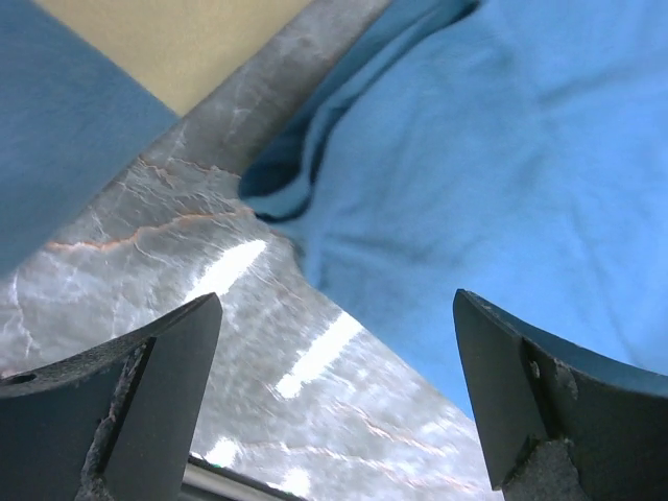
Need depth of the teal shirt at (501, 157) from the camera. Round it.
Somewhere near 21cm.

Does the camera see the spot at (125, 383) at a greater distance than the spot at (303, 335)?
No.

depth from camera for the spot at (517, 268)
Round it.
Somewhere near 24cm.

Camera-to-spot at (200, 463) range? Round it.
That's 22cm.

